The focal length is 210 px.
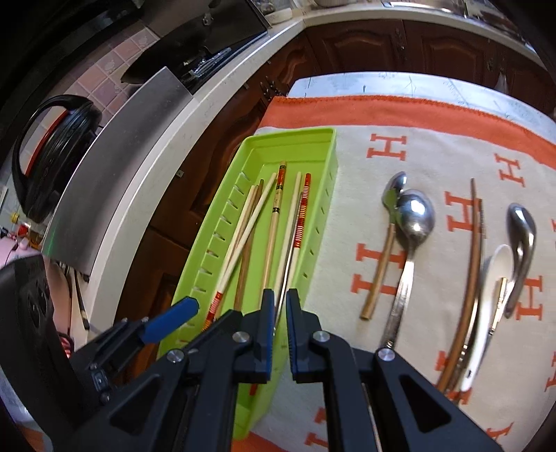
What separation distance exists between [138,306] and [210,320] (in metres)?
0.158

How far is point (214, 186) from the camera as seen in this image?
363 mm

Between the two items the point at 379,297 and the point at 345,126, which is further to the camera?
the point at 345,126

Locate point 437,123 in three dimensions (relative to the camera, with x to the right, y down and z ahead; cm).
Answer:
(21.2, -15.5, 19.2)

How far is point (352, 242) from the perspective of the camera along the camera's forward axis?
7.37 inches

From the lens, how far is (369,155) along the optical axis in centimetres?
21.7

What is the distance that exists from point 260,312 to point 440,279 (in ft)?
0.496

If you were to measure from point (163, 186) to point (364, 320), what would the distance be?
286mm

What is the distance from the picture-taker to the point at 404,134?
208 millimetres

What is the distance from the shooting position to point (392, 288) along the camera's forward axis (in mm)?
156

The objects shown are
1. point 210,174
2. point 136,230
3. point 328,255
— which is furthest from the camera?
point 210,174

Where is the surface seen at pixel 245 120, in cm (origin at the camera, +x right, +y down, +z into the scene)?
(-6.8, -24.7, 38.6)

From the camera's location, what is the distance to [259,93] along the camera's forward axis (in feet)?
1.292

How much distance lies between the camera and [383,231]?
178 millimetres

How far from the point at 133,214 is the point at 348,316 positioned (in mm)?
269

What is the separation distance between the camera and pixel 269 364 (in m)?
0.072

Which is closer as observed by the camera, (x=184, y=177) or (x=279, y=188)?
(x=279, y=188)

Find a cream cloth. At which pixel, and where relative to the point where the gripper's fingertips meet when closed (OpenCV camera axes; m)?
(434,167), offset (0.170, -0.115, 0.047)
